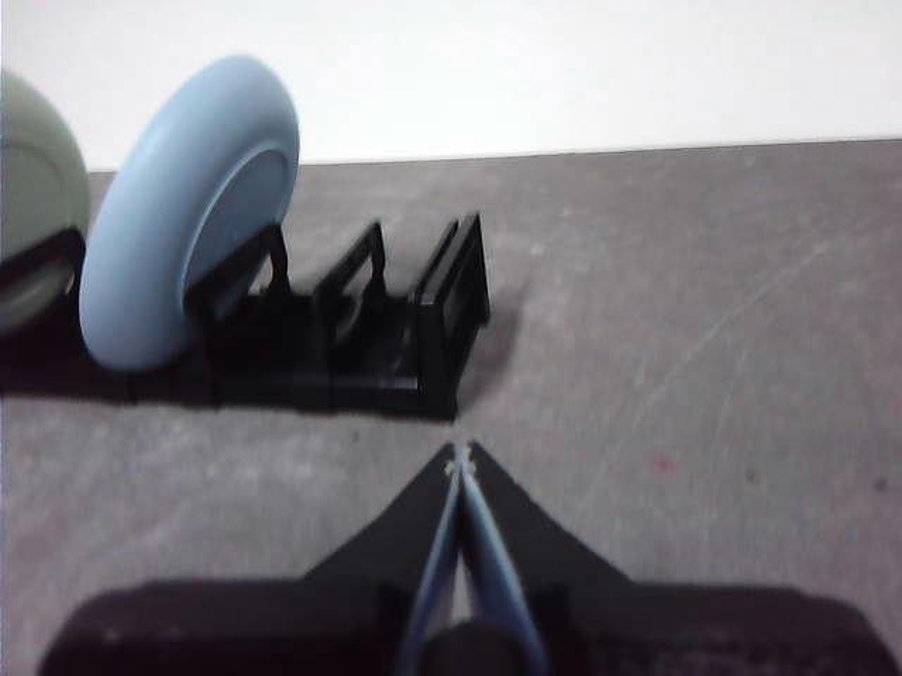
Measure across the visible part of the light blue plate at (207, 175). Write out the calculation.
Actual size ≈ 17.6 cm
Opposite edges: (87, 347), (280, 83)
Size in pixels = √((280 - 87)² + (347 - 83)²) = 327 px
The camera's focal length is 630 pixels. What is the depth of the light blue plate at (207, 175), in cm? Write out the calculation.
Depth = focal length × actual size / size in pixels = 630 × 17.6 / 327 = 33.9 cm
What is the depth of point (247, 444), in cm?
35.1
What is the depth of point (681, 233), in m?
0.527
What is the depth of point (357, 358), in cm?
39.0
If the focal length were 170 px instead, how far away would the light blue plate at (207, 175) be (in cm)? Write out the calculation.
Depth = focal length × actual size / size in pixels = 170 × 17.6 / 327 = 9.1 cm
